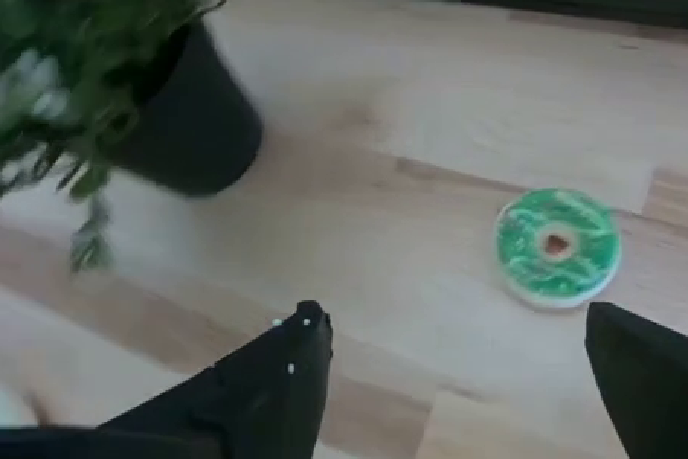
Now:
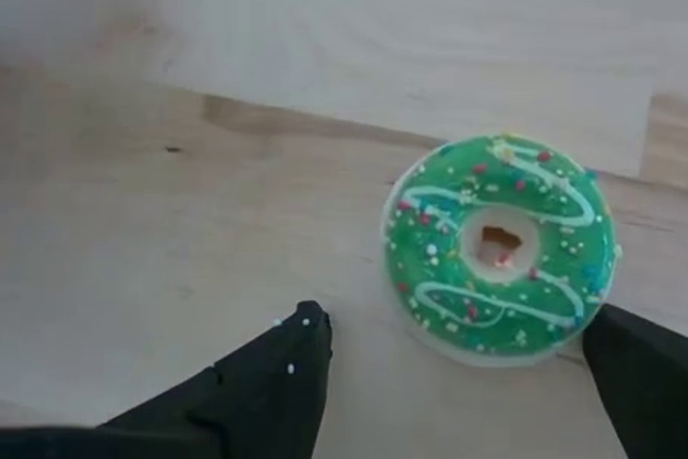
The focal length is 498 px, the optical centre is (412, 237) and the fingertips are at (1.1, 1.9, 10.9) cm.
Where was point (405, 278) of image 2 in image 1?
[505, 254]
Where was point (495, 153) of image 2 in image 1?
[557, 196]
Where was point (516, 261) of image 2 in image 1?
[565, 253]
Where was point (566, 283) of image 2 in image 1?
[589, 262]
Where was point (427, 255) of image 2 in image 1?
[519, 243]
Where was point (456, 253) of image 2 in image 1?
[533, 244]
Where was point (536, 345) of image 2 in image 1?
[570, 292]
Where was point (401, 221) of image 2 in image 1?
[507, 225]
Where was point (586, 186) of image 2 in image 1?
[605, 215]
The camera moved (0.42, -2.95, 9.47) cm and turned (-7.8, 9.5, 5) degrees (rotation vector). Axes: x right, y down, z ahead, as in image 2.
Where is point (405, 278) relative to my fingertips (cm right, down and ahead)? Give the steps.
Same point in image 1: (505, 254)
Lens distortion: small
Corrected for the turn = (505, 254) rotated by (7.8, -9.5, -5) degrees = (420, 182)
Parallax in y = 182 - 278 = -96 px
Pixels from centre = 182 - 237 = -55 px
Depth = (focal length * move down - pixels from centre * move ahead) / parallax = (498 * (-2.95) - (-55) * 9.47) / (-96) = (-1469.1 - (-520.85)) / (-96) = -948.25 / (-96) = 9.9 cm
Right of the camera = (x - centre x) * depth / focal length = (405 - 412) * 9.9 / 498 = -0.1 cm
Down from the camera = (y - centre y) * depth / focal length = (278 - 237) * 9.9 / 498 = 0.8 cm
From the fingertips = (right, down, depth) - fingertips = (-0.1, 0.8, 9.9) - (1.1, 1.9, 10.9) = (-1.2, -1.1, -1.0) cm
If I closed now, would that point be between the fingertips? maybe
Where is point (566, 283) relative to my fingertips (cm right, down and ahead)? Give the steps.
Same point in image 1: (589, 262)
Lens distortion: small
Corrected for the turn = (589, 262) rotated by (7.8, -9.5, -5) degrees = (499, 183)
Parallax in y = 183 - 283 = -100 px
Pixels from centre = 183 - 237 = -54 px
Depth = (focal length * move down - pixels from centre * move ahead) / parallax = (498 * (-2.95) - (-54) * 9.47) / (-100) = (-1469.1 - (-511.38)) / (-100) = -957.72 / (-100) = 9.6 cm
Right of the camera = (x - centre x) * depth / focal length = (566 - 412) * 9.6 / 498 = 3.0 cm
Down from the camera = (y - centre y) * depth / focal length = (283 - 237) * 9.6 / 498 = 0.9 cm
From the fingertips = (right, down, depth) - fingertips = (3.0, 0.9, 9.6) - (1.1, 1.9, 10.9) = (1.9, -1.0, -1.3) cm
If I closed now, would that point be between the fingertips? maybe
